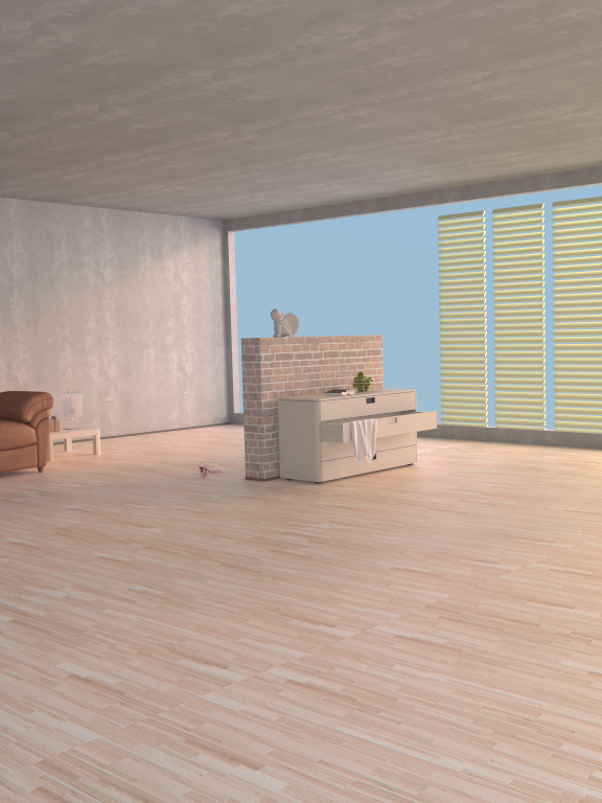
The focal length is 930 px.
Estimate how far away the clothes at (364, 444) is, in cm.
668.2
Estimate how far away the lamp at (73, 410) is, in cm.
869.6
